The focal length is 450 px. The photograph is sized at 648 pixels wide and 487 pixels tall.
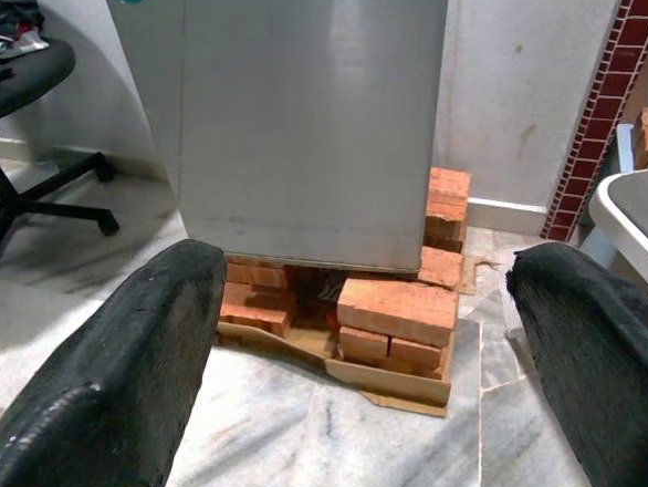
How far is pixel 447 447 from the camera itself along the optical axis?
785 mm

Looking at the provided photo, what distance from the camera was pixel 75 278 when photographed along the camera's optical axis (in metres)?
1.154

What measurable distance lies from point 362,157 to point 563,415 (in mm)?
602

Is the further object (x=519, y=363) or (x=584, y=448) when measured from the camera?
(x=519, y=363)

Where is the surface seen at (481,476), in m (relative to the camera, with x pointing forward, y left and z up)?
(0.747, -0.262, -0.386)

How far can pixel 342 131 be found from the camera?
2.106 ft

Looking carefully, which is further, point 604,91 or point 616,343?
point 604,91

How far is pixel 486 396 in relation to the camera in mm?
842

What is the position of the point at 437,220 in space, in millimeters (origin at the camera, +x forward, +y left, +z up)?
(945, -241, 49)

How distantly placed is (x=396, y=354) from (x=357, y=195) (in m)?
0.313

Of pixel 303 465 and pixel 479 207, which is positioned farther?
pixel 479 207

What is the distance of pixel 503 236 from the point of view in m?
1.137

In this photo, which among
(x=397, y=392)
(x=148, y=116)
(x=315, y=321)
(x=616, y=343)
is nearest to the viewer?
(x=616, y=343)

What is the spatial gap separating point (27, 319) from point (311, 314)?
66.9 cm

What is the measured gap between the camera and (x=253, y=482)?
2.547 feet

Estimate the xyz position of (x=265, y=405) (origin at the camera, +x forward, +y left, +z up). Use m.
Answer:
(0.870, 0.110, -0.309)

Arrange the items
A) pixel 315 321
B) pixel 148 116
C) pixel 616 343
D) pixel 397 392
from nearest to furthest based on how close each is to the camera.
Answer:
pixel 616 343
pixel 148 116
pixel 397 392
pixel 315 321

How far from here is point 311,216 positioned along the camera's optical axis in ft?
2.510

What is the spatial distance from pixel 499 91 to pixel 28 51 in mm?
1071

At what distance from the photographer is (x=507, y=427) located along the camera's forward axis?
2.619 ft

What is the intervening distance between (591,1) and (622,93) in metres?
0.188

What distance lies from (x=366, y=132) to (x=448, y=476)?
1.896 ft

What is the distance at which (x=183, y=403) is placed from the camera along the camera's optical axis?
0.079m
